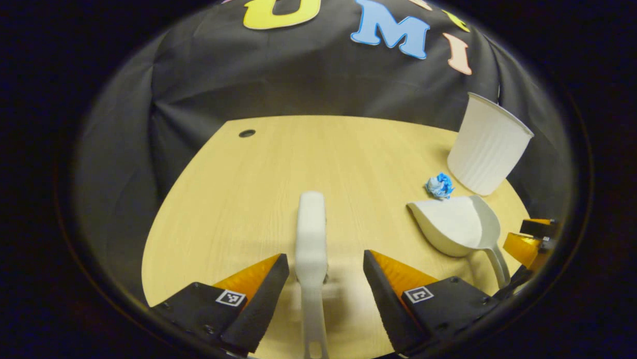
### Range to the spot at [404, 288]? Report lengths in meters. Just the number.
0.070

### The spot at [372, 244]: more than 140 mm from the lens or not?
yep

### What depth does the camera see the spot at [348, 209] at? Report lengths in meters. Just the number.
0.284

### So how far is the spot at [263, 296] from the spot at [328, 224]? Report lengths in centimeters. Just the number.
19.3

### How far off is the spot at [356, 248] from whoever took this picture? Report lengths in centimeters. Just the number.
22.5

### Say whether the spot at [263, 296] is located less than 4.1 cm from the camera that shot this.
nope

